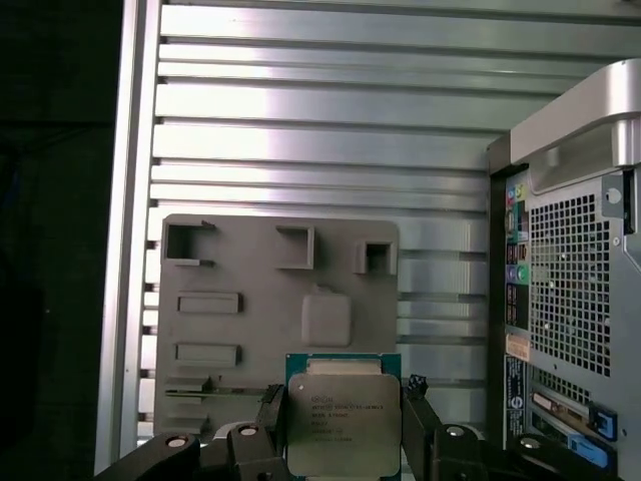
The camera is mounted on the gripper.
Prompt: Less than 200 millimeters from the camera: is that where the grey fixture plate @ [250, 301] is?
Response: No

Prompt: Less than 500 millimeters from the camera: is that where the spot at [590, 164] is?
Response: Yes

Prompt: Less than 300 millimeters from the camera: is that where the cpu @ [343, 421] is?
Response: Yes

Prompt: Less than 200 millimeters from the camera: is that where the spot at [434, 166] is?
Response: No

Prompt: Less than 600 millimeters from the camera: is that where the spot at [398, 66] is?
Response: Yes

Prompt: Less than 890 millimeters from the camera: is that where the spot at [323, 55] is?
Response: Yes

